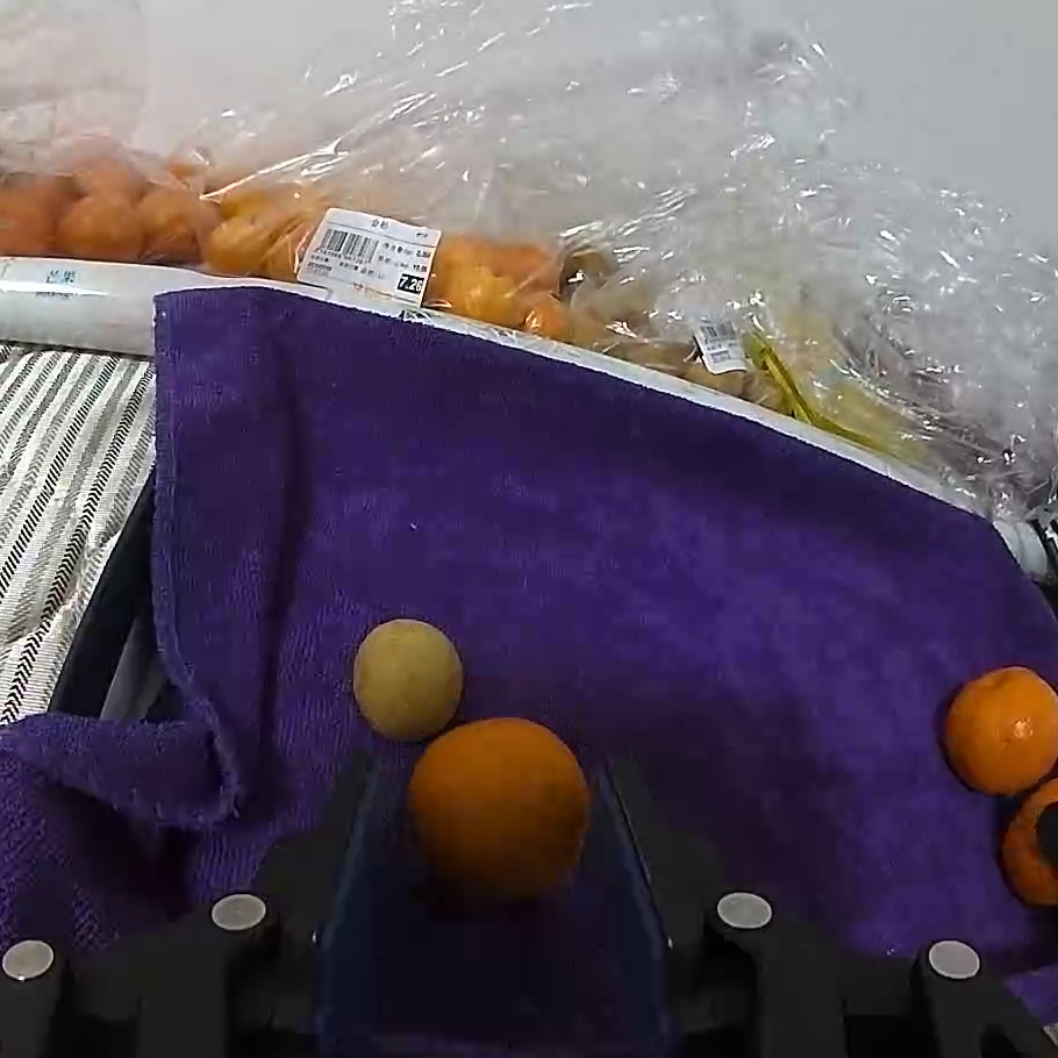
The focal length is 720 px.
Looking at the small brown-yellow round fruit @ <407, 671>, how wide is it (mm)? 23 millimeters
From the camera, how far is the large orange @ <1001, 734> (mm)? 181 millimeters
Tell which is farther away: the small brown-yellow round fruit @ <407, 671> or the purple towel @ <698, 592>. The purple towel
